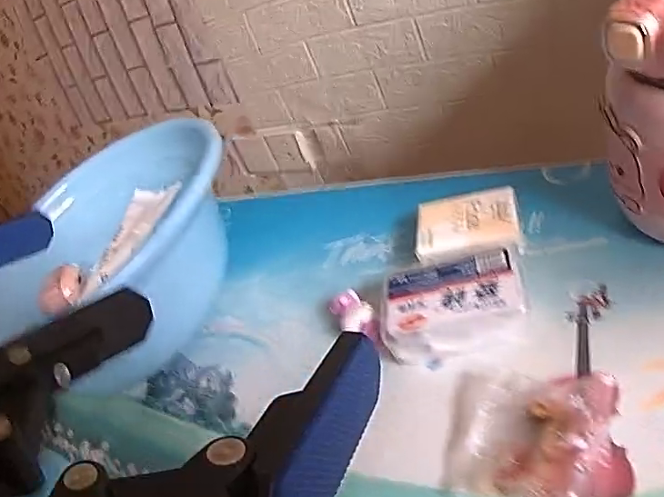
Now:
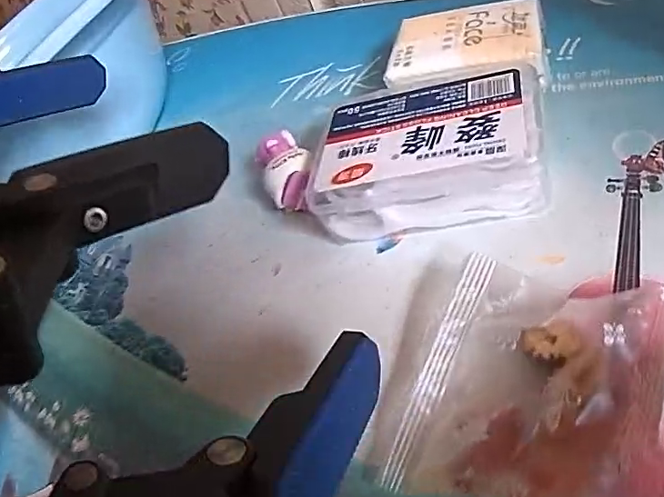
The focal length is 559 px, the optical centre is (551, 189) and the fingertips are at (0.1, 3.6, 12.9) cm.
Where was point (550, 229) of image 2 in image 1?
[535, 347]
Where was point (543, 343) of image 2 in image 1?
[538, 409]
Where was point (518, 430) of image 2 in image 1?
[529, 457]
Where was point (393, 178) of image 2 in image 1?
[439, 324]
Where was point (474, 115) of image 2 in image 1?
[483, 282]
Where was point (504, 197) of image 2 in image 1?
[506, 331]
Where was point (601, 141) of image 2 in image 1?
[562, 289]
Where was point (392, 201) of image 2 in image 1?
[439, 338]
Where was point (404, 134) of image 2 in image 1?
[440, 295]
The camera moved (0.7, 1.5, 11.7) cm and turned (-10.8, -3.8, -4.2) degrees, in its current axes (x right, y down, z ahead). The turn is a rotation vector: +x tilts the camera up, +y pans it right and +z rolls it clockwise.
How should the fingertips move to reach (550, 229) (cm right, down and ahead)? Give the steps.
In image 1: (535, 347)
Lens distortion: too large to triangulate
Estimated depth: about 17.4 cm
Right of the camera = (x - centre x) * depth / focal length = (550 - 551) * 17.4 / 559 = 0.0 cm
Down from the camera = (y - centre y) * depth / focal length = (229 - 189) * 17.4 / 559 = 1.2 cm
Offset = (right, down, depth) - fingertips = (0.0, 1.2, 17.4) - (0.1, 3.6, 12.9) = (-0.1, -2.4, 4.5) cm
Between the fingers? no
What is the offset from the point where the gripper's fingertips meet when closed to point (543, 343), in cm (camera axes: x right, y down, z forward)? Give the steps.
In image 1: (538, 409)
Lens distortion: too large to triangulate
Estimated depth: about 13.9 cm
Right of the camera = (x - centre x) * depth / focal length = (543 - 551) * 13.9 / 559 = -0.2 cm
Down from the camera = (y - centre y) * depth / focal length = (343 - 189) * 13.9 / 559 = 3.8 cm
Offset = (right, down, depth) - fingertips = (-0.2, 3.8, 13.9) - (0.1, 3.6, 12.9) = (-0.3, 0.2, 1.0) cm
Between the fingers? maybe
